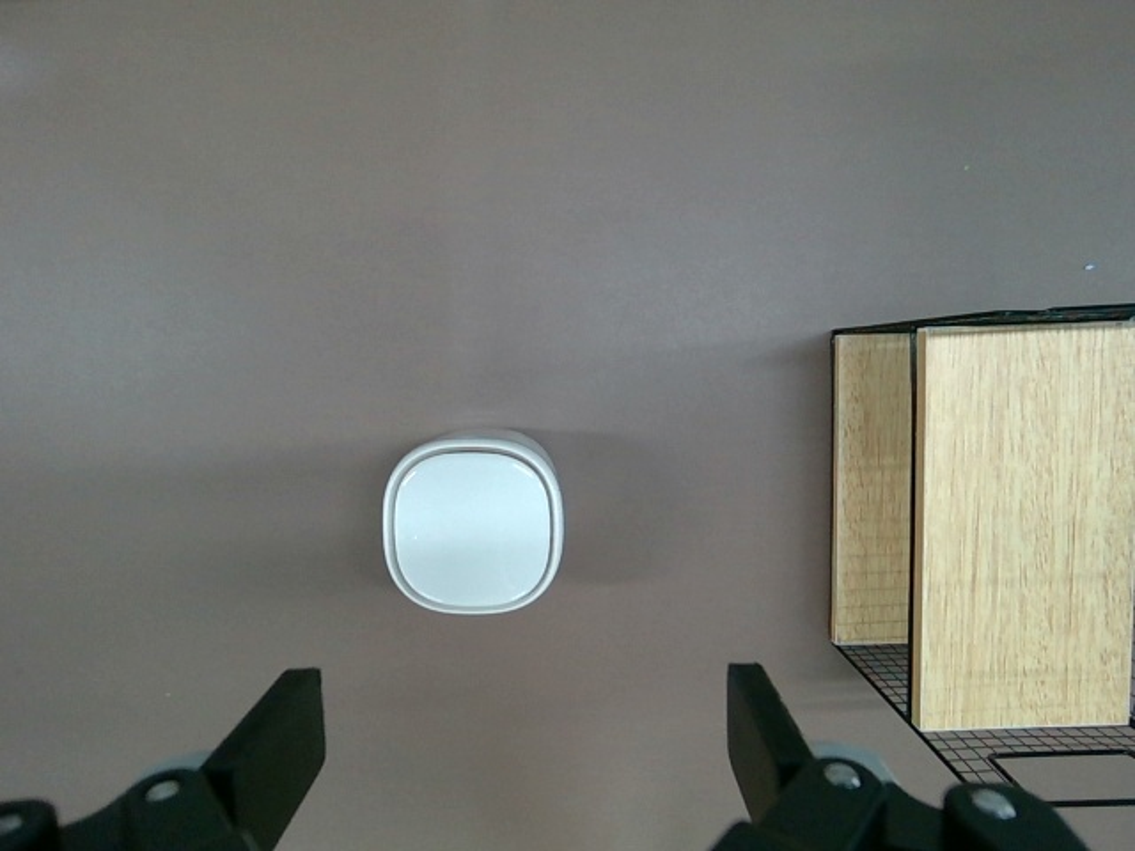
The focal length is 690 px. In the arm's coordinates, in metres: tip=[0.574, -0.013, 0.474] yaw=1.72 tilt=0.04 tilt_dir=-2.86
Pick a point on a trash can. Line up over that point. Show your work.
Trash can: pixel (472, 523)
Going straight down, the gripper lands at: (570, 437)
Error right in the image ≈ -0.070 m
Error up in the image ≈ -0.048 m
Image right, in the arm's axes = (cos(yaw), sin(yaw)) = (cos(1.72), sin(1.72)) = (-0.149, 0.989)
Image up, in the arm's axes = (-sin(yaw), cos(yaw)) = (-0.989, -0.149)
Move = error right * image right + error up * image up = -0.070 * (-0.149, 0.989) + (-0.048) * (-0.989, -0.149) = (0.058, -0.062) m
Goal = tip + move = (0.574, -0.013) + (0.058, -0.062) = (0.632, -0.075) m
Distance to move = sqrt(0.058^2 + (-0.062)^2) = 0.085 m
Already lined up (within 0.02 m)? 0.085 >= 0.02, so no
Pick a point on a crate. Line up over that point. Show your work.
Crate: pixel (994, 515)
Going straight down, the gripper lands at: (570, 437)
Error right in the image ≈ 0.299 m
Error up in the image ≈ -0.043 m
Image right, in the arm's axes = (cos(yaw), sin(yaw)) = (cos(1.72), sin(1.72)) = (-0.149, 0.989)
Image up, in the arm's axes = (-sin(yaw), cos(yaw)) = (-0.989, -0.149)
Move = error right * image right + error up * image up = 0.299 * (-0.149, 0.989) + (-0.043) * (-0.989, -0.149) = (-0.002, 0.302) m
Goal = tip + move = (0.574, -0.013) + (-0.002, 0.302) = (0.572, 0.289) m
Distance to move = sqrt((-0.002)^2 + 0.302^2) = 0.302 m
Already lined up (within 0.02 m)? 0.302 >= 0.02, so no
